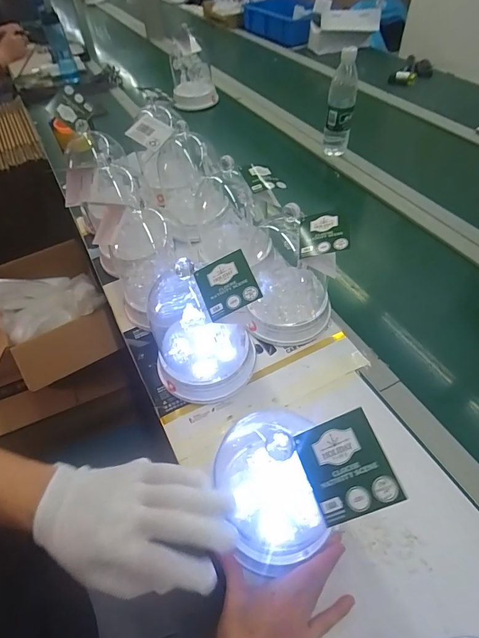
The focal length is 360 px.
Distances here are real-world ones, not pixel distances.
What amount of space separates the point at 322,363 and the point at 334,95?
2.371 ft

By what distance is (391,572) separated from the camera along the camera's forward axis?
0.389m

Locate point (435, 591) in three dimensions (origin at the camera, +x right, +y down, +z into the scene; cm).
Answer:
(21.3, 29.6, 37.6)

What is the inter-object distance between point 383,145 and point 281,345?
0.985m

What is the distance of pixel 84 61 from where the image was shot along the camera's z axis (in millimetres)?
1511

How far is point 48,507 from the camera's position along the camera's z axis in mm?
303

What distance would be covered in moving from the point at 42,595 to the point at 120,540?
0.115m

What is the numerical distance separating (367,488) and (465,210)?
1110 mm

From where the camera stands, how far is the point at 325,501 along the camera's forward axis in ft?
0.885

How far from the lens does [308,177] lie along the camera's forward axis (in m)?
1.094

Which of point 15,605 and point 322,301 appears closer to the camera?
point 15,605

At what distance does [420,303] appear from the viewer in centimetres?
111.0

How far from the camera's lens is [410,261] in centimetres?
108.8

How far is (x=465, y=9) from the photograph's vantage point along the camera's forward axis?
1396mm

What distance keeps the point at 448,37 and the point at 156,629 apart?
2018 mm

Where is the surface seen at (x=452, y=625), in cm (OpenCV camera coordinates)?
(22.0, 31.6, 35.7)

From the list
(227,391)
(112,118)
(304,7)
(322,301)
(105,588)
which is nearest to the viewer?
(105,588)

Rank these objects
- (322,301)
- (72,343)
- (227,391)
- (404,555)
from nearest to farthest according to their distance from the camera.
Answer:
(404,555) < (227,391) < (322,301) < (72,343)

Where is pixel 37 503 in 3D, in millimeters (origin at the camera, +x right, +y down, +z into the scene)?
(-177, 162, 309)

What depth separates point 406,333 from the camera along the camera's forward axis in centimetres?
110.4

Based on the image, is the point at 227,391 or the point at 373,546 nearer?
the point at 373,546

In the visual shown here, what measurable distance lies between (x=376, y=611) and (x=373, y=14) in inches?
76.91

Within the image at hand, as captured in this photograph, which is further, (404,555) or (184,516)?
(404,555)
